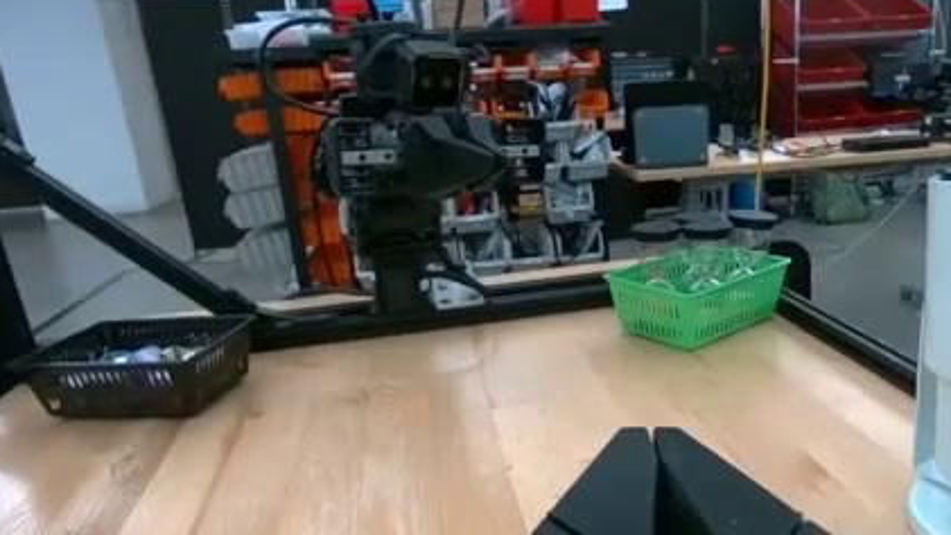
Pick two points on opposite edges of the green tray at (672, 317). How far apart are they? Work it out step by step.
Real size ≈ 15.7 cm
Edges: (613, 302), (775, 302)
Apparent size = 775 - 613 = 162 px
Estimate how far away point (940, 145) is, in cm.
247.6
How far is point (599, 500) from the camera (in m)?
0.079
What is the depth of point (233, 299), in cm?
69.9
